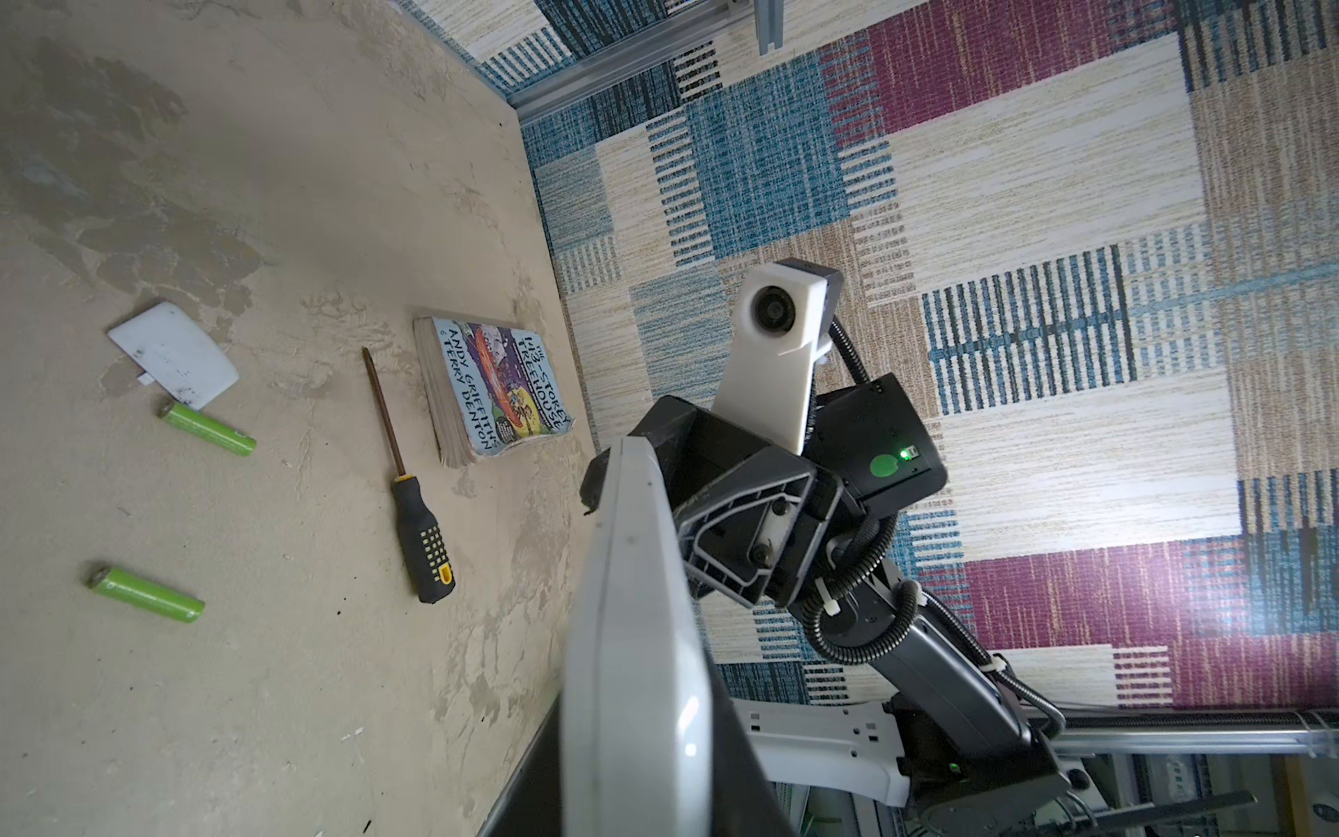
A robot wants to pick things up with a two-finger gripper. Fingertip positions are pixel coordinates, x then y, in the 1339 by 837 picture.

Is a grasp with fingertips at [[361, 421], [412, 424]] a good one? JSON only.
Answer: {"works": false, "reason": "off_balance"}

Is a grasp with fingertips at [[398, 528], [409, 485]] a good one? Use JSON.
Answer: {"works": false, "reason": "too_narrow"}

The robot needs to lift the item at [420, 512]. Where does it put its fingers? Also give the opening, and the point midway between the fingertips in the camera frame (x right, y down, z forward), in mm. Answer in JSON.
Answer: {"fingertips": [[374, 552], [439, 513]], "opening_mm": 68, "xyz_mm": [-183, 93, 367]}

